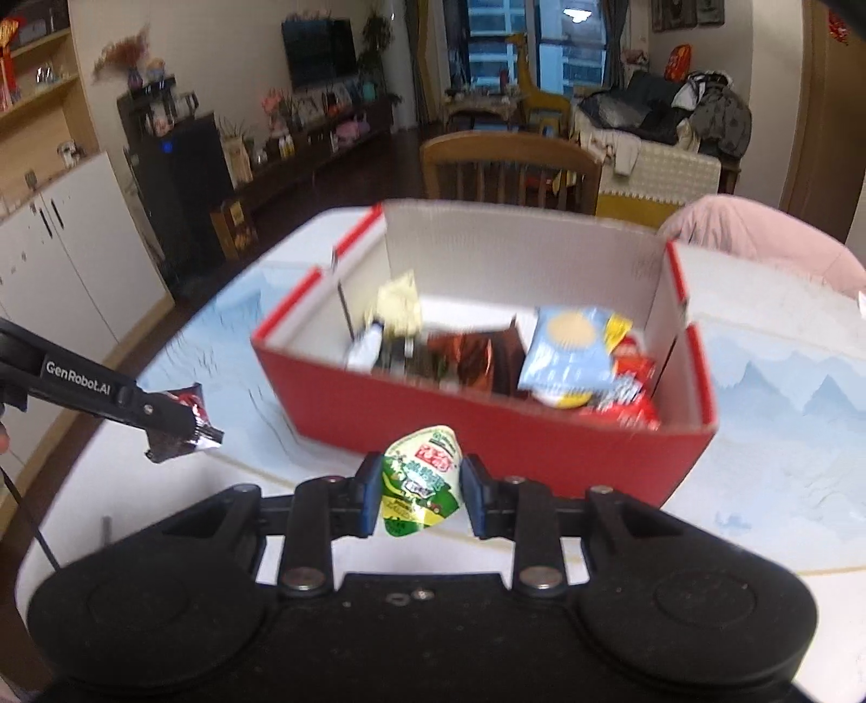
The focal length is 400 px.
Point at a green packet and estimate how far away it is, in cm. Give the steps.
Location: (422, 479)
Edge pixels: (420, 531), (421, 429)
Apparent span = sqrt((421 - 420)**2 + (531 - 429)**2) = 102 px
Actual span ~ 3.8 cm
Distance = focal length * actual span / apparent span = 400 * 3.8 / 102 = 14.9 cm
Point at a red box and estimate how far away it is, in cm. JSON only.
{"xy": [487, 438], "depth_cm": 22.1}
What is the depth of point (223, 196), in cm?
207.1
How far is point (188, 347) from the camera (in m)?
0.425
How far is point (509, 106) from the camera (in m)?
2.762
